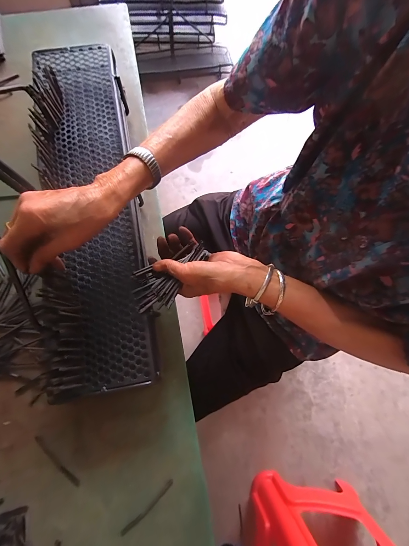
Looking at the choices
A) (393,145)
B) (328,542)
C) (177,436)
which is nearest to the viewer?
(393,145)

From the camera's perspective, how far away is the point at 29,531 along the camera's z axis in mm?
326

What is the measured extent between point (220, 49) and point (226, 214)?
138.0 cm

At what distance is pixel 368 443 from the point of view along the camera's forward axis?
3.010 feet

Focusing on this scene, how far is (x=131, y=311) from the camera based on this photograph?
333mm

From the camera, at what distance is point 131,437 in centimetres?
35.8

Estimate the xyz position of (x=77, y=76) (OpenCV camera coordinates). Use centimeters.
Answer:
(-23.4, -35.7, 42.8)

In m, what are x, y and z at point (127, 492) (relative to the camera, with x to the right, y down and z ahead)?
(-0.115, 0.326, 0.340)

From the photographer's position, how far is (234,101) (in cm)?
30.3

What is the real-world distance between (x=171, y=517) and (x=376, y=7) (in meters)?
0.596

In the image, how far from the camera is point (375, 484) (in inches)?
34.51

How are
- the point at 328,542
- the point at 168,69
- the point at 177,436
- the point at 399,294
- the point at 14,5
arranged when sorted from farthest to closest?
the point at 14,5
the point at 168,69
the point at 328,542
the point at 177,436
the point at 399,294

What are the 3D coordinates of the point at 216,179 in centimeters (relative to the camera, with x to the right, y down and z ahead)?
(5.6, -47.2, 120.1)

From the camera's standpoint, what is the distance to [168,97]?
4.169ft

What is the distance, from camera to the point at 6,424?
35.9 centimetres

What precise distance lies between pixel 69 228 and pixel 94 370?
0.624ft

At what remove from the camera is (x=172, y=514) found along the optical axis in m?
0.338

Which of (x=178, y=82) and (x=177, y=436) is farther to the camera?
(x=178, y=82)

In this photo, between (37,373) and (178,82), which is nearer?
(37,373)

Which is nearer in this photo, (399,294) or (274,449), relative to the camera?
(399,294)

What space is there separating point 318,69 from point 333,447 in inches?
45.63

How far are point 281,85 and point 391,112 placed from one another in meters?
0.120

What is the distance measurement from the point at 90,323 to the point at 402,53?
16.02 inches
